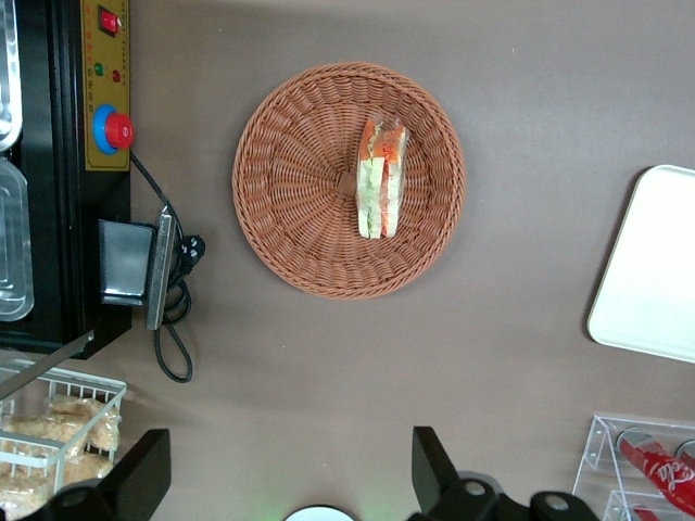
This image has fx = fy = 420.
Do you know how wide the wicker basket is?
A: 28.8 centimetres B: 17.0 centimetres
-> A
